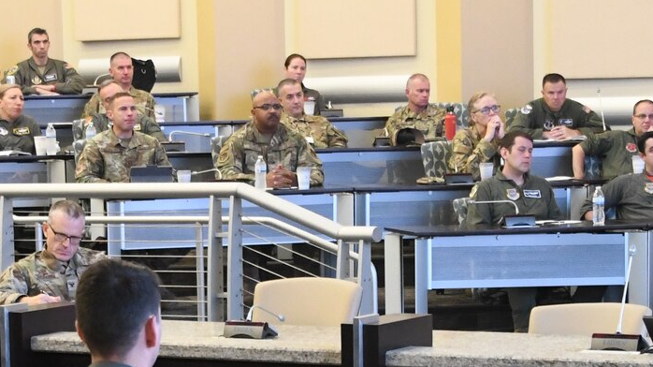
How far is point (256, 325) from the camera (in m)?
6.30
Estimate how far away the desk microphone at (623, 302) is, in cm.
584.8
